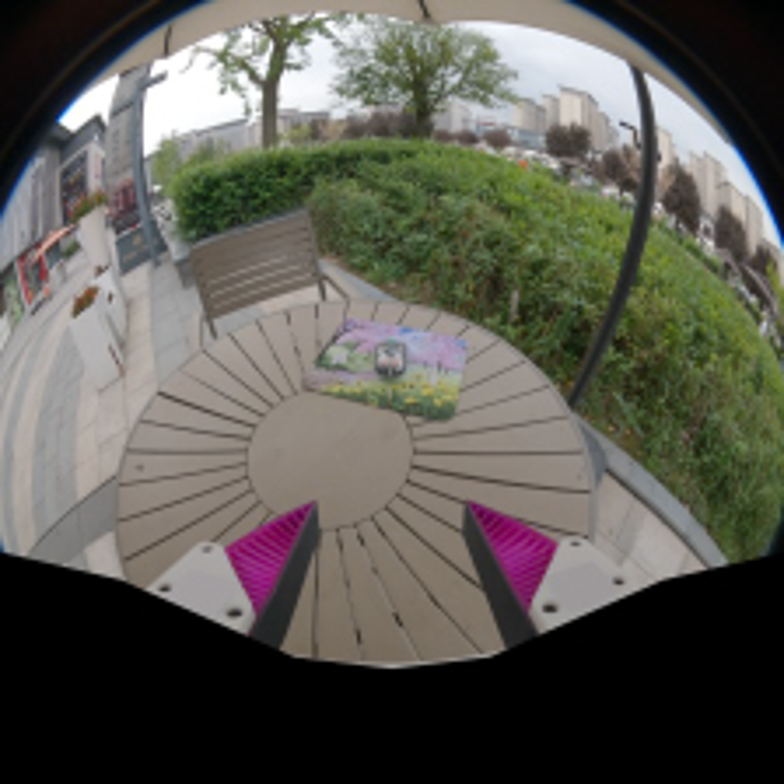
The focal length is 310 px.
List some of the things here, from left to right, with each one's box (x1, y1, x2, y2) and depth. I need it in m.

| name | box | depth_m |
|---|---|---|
| brown slatted chair | [189, 210, 346, 340] | 0.971 |
| floral placemat | [304, 318, 469, 420] | 0.544 |

